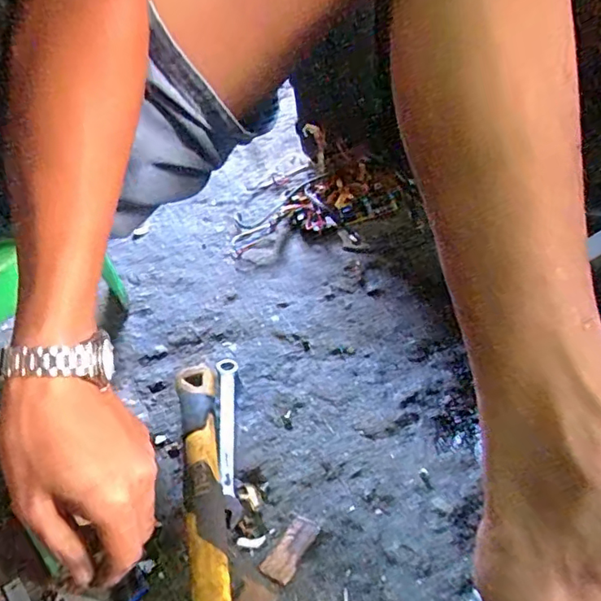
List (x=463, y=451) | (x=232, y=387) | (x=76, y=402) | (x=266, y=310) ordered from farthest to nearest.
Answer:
1. (x=266, y=310)
2. (x=232, y=387)
3. (x=463, y=451)
4. (x=76, y=402)

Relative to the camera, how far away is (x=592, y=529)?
27.6 centimetres

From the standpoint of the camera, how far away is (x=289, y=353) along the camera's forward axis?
0.522 meters

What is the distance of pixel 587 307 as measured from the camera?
30.5 cm

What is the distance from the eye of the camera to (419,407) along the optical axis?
1.506ft

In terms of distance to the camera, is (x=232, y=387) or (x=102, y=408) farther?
(x=232, y=387)

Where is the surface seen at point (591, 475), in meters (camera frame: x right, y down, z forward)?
(0.151, 0.091, 0.281)

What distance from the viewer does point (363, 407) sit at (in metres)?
0.463

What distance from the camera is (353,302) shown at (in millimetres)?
579

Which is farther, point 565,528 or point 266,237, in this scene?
point 266,237

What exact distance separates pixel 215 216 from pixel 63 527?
0.522 meters

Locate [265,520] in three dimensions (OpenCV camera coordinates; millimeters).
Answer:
(-26, 161, 385)

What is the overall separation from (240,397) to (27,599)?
0.220 m

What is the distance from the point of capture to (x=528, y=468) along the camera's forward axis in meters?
0.300

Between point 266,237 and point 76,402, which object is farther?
point 266,237

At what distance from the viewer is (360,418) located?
1.481 feet

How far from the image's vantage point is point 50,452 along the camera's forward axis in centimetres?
28.8

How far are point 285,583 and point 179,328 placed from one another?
298 millimetres

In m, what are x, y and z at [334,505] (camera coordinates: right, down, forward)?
(0.025, 0.150, 0.387)

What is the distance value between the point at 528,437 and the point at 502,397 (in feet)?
0.085

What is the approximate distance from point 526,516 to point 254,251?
17.99 inches

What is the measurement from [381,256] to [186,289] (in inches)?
9.09

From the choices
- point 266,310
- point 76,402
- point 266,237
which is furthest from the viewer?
point 266,237
